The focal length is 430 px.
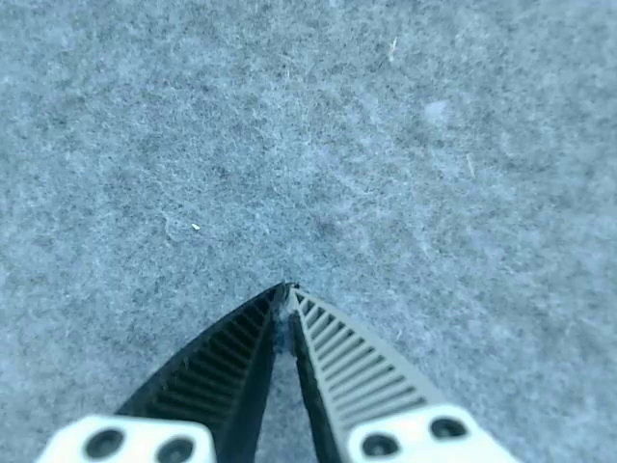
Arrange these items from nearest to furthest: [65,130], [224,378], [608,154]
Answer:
1. [224,378]
2. [608,154]
3. [65,130]

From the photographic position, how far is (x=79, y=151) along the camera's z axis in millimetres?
145

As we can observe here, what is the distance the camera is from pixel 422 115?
12.8 cm

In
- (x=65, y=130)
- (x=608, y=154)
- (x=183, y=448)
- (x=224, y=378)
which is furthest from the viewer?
(x=65, y=130)

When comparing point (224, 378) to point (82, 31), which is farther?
point (82, 31)

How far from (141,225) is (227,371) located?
0.217ft

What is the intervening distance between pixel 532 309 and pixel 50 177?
15.6 cm

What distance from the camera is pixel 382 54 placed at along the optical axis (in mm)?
130

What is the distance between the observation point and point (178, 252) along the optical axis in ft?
0.454

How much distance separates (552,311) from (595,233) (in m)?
0.024

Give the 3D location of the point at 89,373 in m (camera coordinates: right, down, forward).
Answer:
(-0.070, 0.046, 0.141)

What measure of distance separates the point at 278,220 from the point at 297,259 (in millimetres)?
13

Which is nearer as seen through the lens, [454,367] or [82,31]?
[454,367]

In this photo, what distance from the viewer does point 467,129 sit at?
0.126 m

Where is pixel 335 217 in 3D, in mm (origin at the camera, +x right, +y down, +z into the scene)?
(8, -4, 130)

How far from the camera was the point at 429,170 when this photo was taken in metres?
0.127

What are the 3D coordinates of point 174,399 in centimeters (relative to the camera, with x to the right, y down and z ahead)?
(-2.7, 3.3, 8.7)

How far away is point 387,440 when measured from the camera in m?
0.073

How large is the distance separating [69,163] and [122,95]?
29mm

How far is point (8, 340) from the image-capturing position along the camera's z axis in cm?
14.5

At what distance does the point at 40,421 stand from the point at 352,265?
113 mm

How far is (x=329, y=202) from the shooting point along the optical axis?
5.14 inches

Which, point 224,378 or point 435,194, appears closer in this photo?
point 224,378
